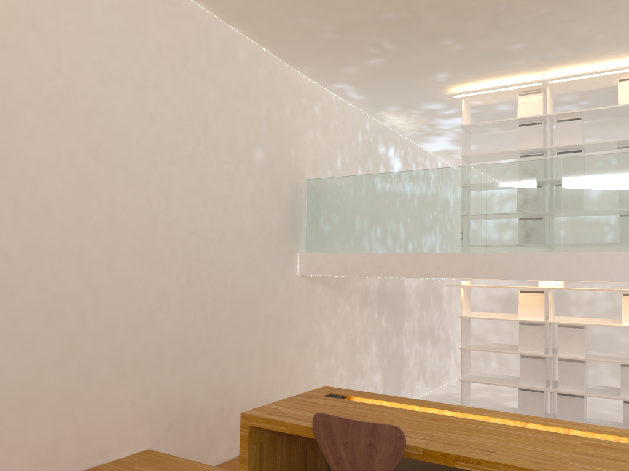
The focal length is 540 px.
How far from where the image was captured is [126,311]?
3661mm

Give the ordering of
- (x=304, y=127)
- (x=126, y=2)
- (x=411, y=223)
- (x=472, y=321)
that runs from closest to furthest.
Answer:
(x=126, y=2), (x=411, y=223), (x=304, y=127), (x=472, y=321)

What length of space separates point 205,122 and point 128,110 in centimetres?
76

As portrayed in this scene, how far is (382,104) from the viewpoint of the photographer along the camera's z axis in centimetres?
652

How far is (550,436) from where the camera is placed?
220 centimetres

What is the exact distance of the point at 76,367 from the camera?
333 cm

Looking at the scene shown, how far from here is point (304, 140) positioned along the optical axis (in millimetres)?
5633

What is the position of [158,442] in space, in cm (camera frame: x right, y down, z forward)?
(-111, 147, 387)

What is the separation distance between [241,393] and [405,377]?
3787mm

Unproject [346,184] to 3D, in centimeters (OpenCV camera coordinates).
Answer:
(32, -50, 538)

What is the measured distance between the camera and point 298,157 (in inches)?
217

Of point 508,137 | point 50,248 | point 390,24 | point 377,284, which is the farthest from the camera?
point 508,137

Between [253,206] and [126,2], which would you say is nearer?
[126,2]

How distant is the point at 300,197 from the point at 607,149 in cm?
310

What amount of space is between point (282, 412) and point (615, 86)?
196 inches

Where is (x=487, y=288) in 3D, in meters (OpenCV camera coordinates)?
(3.09, 0.95, 9.72)

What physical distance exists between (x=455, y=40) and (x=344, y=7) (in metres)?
1.08

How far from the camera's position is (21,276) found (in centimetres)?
305

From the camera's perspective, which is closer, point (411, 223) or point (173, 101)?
point (173, 101)

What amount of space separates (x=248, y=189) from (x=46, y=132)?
191 cm

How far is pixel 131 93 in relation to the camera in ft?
12.2

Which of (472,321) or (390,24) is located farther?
(472,321)

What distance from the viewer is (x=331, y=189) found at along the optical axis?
5.47 meters
